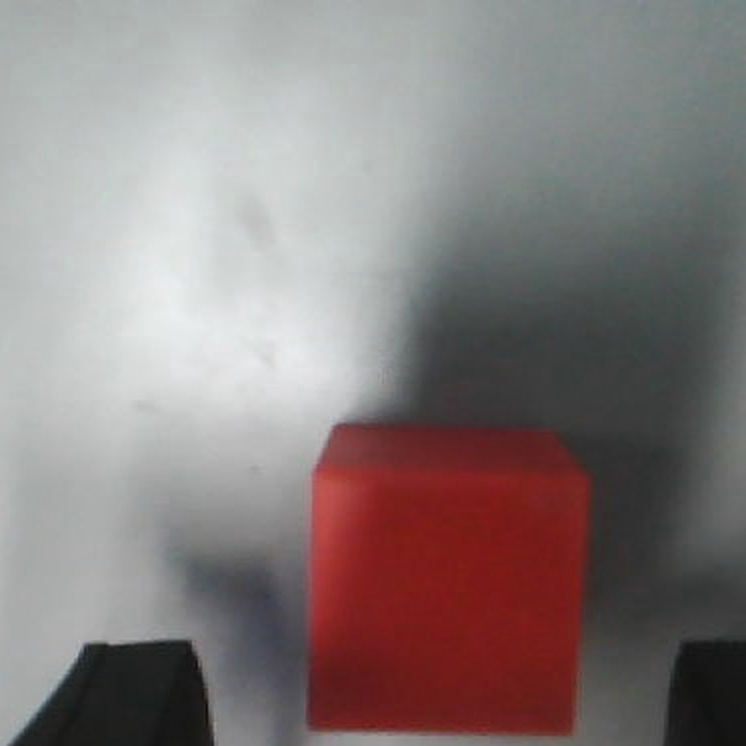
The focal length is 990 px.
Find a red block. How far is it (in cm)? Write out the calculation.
Pixel: (447, 531)
Opposite edges: (310, 576), (582, 583)
Size in the image = √((582 - 310)² + (583 - 576)²) = 272 px
True size ≈ 3.6 cm
Depth = focal length × true size / size in the image = 990 × 3.6 / 272 = 13.1 cm
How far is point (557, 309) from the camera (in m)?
0.16
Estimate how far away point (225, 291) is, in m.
0.16
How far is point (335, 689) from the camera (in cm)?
13.1
